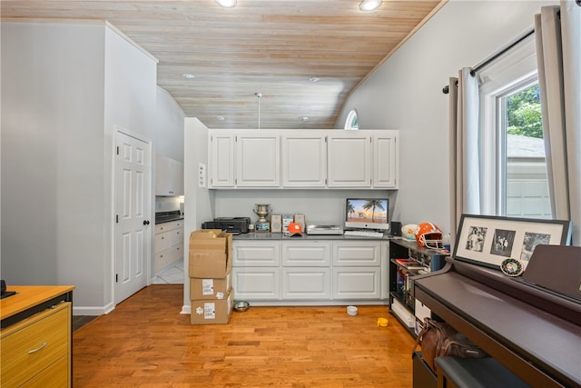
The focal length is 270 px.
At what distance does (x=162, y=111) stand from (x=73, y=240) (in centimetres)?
290

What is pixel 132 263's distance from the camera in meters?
3.40

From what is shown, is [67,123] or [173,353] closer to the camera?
[173,353]

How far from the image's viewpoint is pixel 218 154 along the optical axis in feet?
10.8

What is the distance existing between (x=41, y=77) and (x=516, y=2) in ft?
14.0

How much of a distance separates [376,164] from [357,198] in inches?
20.2

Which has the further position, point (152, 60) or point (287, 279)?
point (152, 60)

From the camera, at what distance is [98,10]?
2.69 metres

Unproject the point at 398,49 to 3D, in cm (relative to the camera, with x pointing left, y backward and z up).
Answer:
(-132, -327, 177)

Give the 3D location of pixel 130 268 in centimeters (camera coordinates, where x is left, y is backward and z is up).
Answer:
(202, -336, -94)

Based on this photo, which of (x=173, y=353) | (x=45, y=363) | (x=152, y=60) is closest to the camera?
(x=45, y=363)

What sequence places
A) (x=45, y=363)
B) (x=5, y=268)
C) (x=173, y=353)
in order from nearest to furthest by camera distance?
1. (x=45, y=363)
2. (x=173, y=353)
3. (x=5, y=268)

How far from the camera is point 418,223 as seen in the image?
287cm

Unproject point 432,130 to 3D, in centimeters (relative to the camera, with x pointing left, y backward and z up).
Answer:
(-139, -262, 62)

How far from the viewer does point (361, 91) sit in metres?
4.49

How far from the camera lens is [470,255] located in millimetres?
1633

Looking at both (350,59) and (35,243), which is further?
(350,59)

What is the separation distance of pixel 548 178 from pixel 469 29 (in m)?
1.44

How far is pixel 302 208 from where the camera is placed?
3.67 m

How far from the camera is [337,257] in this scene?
309 centimetres

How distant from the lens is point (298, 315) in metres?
2.86

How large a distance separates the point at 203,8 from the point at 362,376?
3445 mm

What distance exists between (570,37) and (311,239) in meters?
2.46
